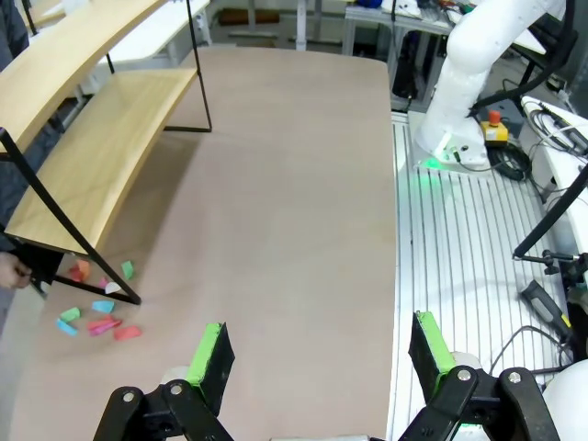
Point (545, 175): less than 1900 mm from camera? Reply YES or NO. YES
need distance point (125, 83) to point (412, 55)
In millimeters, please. 2256
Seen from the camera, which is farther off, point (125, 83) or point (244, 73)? point (244, 73)
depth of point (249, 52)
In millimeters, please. 901
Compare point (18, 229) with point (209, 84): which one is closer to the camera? point (18, 229)
